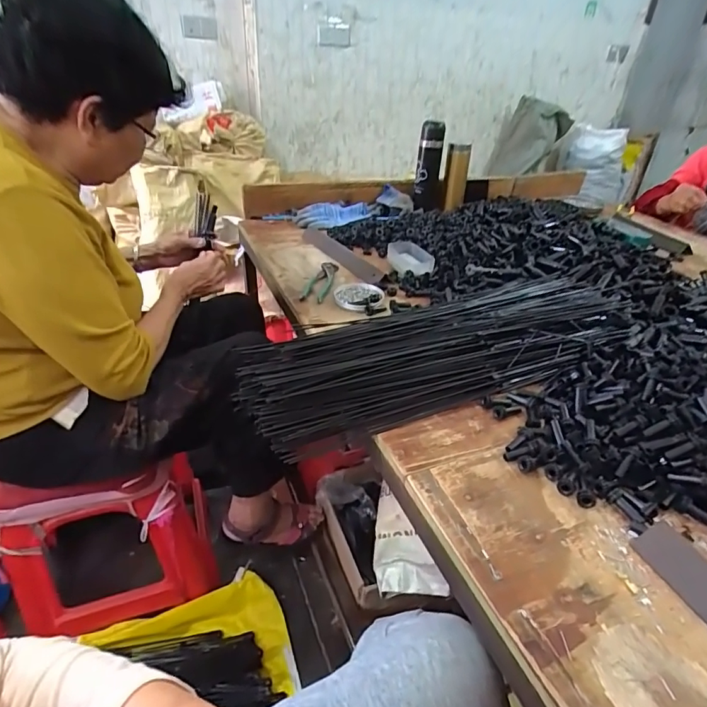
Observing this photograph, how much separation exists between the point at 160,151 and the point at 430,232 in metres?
1.486

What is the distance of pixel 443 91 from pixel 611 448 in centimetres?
251.7

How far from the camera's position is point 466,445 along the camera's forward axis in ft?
1.790

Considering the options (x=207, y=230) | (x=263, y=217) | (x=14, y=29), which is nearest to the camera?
(x=14, y=29)

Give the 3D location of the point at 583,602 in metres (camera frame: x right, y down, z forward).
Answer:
(0.195, 0.211, 0.394)

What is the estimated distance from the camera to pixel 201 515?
1.303m

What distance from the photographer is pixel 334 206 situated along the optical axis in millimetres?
1172

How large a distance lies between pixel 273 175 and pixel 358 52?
0.802 metres

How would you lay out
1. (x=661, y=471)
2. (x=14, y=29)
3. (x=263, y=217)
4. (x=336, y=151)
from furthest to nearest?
(x=336, y=151) → (x=263, y=217) → (x=14, y=29) → (x=661, y=471)

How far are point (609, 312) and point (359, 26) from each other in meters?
2.234

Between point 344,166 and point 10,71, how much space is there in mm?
2046

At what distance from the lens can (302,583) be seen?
1145 mm

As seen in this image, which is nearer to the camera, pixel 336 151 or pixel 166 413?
pixel 166 413

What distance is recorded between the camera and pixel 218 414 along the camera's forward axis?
0.786 metres

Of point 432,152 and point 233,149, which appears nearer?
point 432,152

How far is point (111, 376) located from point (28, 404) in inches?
4.89

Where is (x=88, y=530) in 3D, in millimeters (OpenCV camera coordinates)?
(-686, 458, 1202)

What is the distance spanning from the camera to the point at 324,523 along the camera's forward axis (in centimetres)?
108.6

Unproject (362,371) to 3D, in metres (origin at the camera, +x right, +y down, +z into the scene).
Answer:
(0.012, 0.023, 0.589)

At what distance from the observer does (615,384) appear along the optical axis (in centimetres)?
57.7

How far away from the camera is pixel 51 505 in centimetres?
80.5

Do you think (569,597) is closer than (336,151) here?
Yes

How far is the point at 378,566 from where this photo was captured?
887 mm
